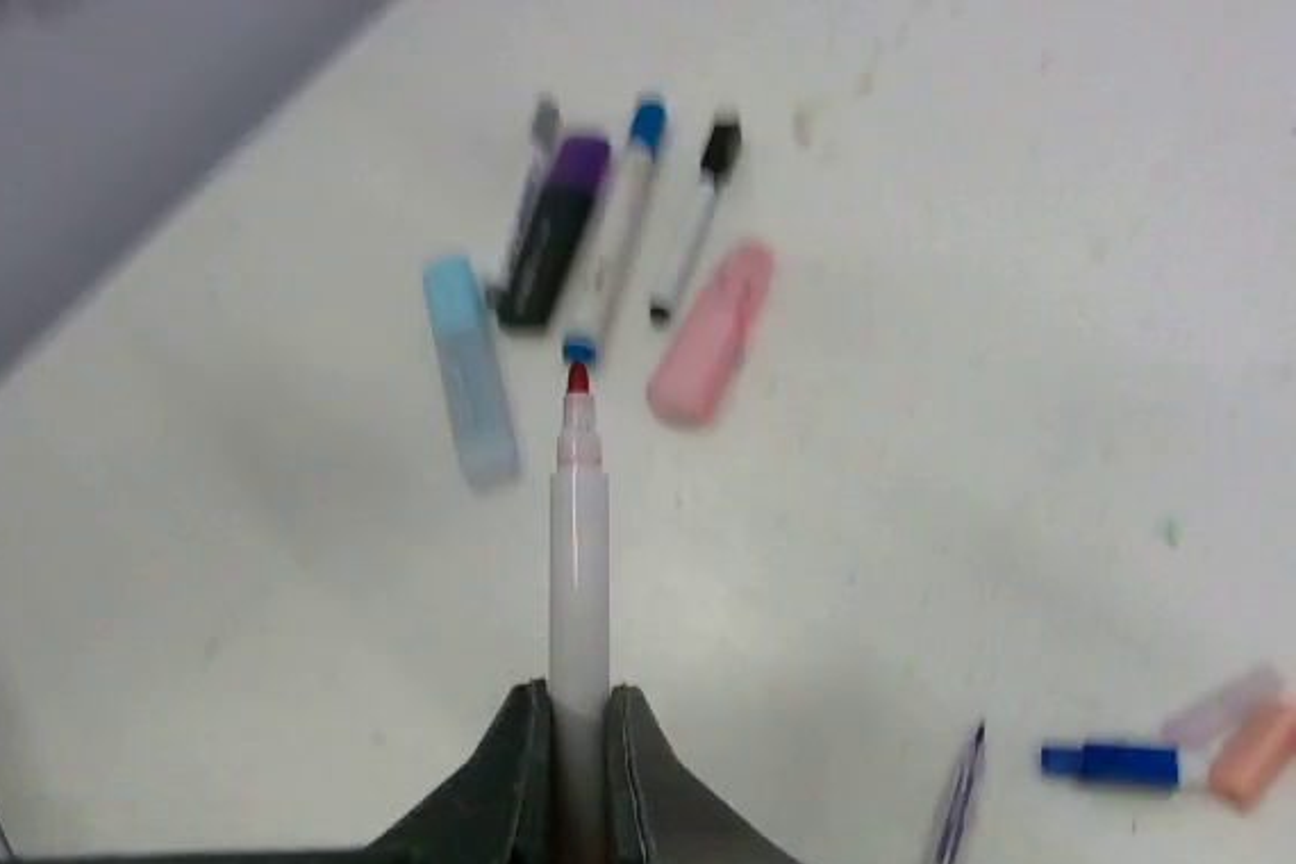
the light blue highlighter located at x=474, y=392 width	25mm
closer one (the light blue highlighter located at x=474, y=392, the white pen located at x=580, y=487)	The white pen
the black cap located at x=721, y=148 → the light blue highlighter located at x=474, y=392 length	152mm
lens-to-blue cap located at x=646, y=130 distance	406mm
